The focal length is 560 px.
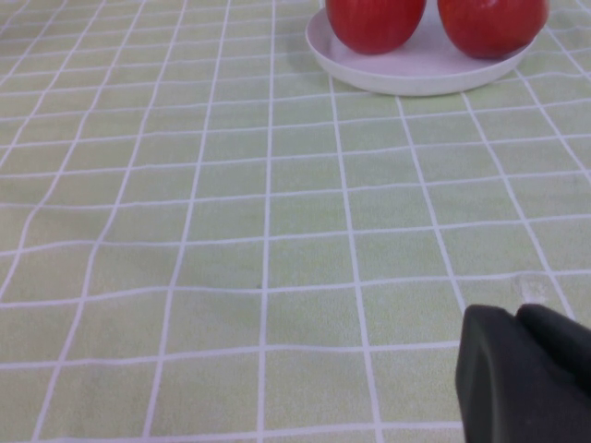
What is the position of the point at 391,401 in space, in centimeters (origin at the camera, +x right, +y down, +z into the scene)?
(4.5, 7.9, 25.6)

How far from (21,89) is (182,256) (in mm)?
328

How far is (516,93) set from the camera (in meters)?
0.441

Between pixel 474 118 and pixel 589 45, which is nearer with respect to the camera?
pixel 474 118

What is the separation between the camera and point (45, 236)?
374 millimetres

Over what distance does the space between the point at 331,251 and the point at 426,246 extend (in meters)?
0.056

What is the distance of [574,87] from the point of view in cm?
43.8

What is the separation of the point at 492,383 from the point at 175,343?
0.791 ft

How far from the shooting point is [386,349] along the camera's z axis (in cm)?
27.6

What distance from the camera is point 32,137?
0.480m

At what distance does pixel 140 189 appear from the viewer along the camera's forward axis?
404 mm

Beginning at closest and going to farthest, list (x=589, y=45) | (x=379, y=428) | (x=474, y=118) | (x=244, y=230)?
(x=379, y=428) → (x=244, y=230) → (x=474, y=118) → (x=589, y=45)

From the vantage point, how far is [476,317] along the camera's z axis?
4.02 inches

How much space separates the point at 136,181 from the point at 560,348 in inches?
14.28

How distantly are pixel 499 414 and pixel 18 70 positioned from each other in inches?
25.35

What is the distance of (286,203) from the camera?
0.373 m

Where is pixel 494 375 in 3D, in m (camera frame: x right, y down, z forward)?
(0.027, 0.020, 0.076)

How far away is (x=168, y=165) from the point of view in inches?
16.66

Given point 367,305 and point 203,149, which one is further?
point 203,149

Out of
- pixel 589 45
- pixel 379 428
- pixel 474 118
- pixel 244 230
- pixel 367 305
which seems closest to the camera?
pixel 379 428

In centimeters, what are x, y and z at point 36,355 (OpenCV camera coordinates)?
(-13.6, 6.8, 29.9)

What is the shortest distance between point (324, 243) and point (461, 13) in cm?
22.6

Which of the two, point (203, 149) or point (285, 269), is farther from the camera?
point (203, 149)
